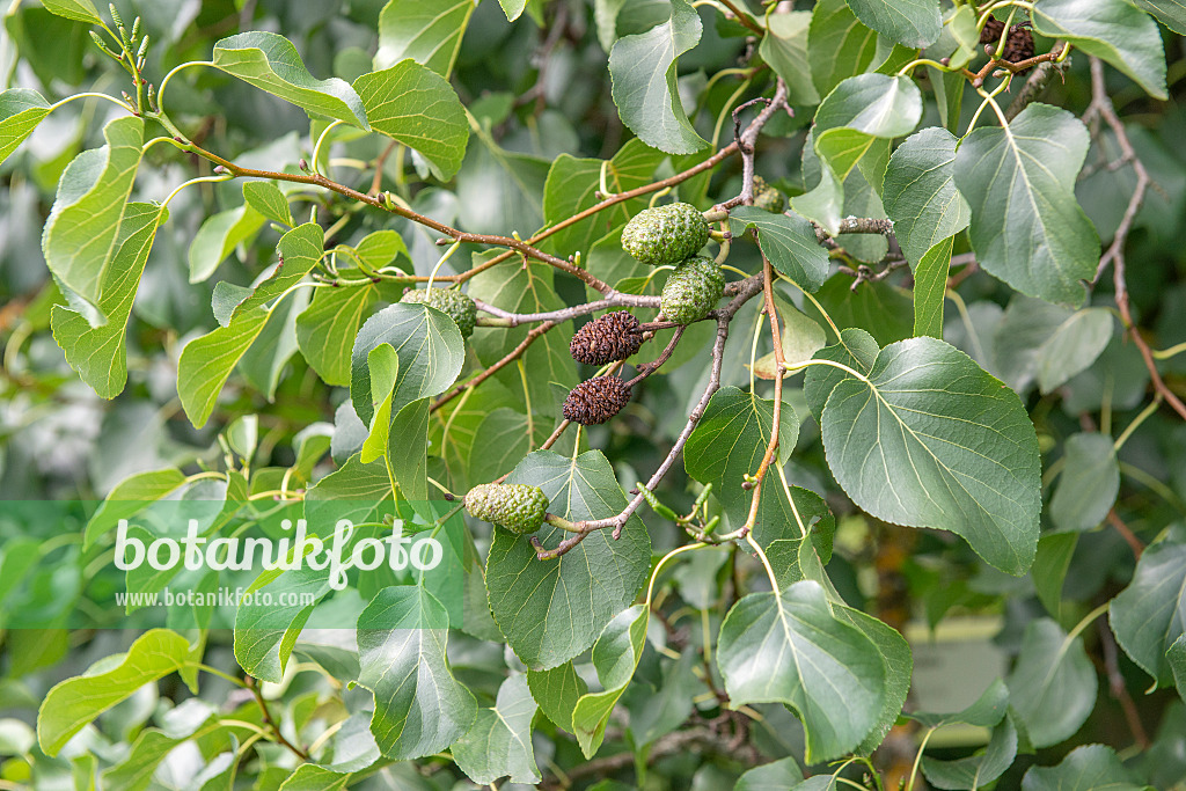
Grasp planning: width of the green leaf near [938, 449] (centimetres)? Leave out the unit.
4.9
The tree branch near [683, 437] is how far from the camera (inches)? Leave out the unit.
11.9
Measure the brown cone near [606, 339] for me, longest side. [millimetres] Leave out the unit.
21
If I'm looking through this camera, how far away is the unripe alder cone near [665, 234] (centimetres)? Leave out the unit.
30.4
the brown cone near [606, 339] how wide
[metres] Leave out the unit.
0.013
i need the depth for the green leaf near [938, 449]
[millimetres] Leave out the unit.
296
